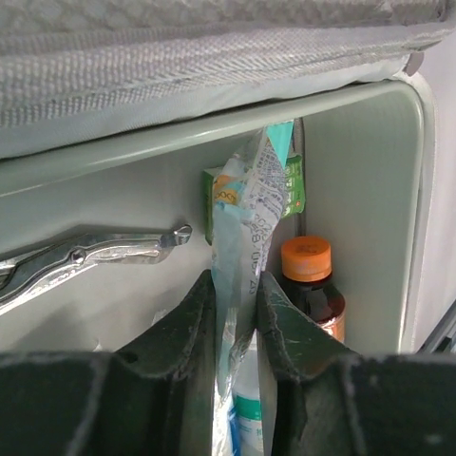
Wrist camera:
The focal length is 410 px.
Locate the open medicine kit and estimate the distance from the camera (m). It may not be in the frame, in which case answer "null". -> (361, 189), 0.224 m
